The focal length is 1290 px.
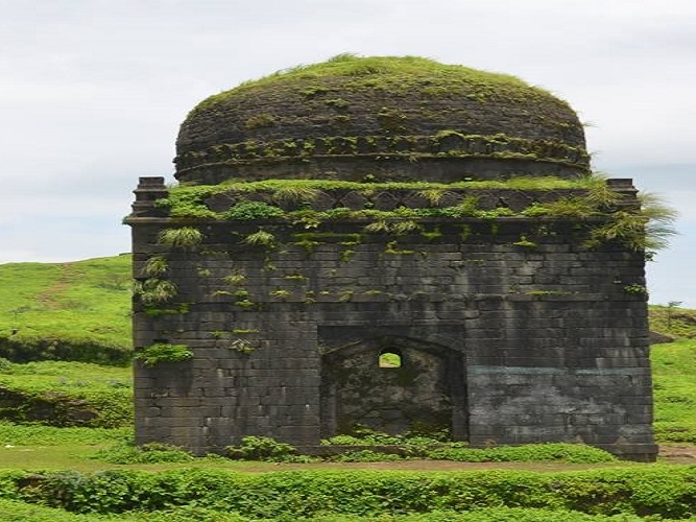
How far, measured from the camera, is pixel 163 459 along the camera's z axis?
58.7 feet

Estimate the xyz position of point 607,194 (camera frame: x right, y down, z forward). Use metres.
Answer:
(3.81, -0.97, 18.90)

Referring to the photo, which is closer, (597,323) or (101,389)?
(597,323)

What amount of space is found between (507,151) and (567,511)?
292 inches

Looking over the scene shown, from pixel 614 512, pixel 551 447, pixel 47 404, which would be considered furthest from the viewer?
pixel 47 404

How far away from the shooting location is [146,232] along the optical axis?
1865 cm

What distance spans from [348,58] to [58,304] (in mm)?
37687

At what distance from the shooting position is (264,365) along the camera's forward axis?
18433mm

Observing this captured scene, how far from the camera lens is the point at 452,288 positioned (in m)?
18.6

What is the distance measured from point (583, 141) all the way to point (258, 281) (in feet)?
22.0

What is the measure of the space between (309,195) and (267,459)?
3830 mm

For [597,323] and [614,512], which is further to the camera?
[597,323]

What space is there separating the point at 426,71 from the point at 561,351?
539 cm

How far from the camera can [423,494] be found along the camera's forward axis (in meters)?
15.0

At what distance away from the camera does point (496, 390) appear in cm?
1852

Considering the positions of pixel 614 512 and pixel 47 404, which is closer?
pixel 614 512

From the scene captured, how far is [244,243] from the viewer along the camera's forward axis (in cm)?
1866

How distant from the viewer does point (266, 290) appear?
18558mm

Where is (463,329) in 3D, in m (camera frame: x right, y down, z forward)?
(1.67, 0.98, 18.60)

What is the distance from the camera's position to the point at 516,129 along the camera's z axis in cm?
2073

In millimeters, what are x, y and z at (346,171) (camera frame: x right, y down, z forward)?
(-15, -1383, 20035)

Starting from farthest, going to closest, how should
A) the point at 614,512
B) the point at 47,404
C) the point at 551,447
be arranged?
the point at 47,404
the point at 551,447
the point at 614,512

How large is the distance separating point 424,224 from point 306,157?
253 centimetres
